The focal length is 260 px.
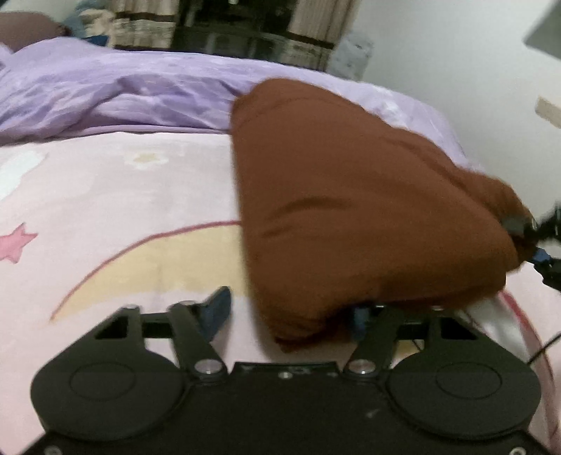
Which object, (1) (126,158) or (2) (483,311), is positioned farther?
(1) (126,158)

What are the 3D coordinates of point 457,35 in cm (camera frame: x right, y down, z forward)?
(110.4, -123.9, 105.7)

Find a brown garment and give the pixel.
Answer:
(358,210)

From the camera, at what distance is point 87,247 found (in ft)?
0.53

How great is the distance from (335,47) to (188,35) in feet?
6.18

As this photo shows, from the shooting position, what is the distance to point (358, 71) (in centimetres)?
205.1

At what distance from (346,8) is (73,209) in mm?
2752

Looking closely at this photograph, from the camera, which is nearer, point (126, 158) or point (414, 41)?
point (126, 158)

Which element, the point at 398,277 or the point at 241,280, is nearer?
the point at 398,277

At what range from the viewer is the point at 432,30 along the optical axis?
48.55 inches

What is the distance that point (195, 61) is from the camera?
0.54 m

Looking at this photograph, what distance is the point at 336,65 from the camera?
2.08 m

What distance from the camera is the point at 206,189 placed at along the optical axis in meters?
0.26

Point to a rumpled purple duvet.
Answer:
(140, 91)

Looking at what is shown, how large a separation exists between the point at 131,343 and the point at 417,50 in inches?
84.46

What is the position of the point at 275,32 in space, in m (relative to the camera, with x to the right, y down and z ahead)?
(-0.168, -2.474, 2.646)

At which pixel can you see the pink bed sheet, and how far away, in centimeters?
(105, 210), 19.8 centimeters

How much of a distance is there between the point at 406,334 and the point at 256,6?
346.4 centimetres

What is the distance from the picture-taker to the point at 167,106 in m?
0.37

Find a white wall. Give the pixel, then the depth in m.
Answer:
[473, 53], 0.991 m

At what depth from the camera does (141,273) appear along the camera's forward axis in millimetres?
161
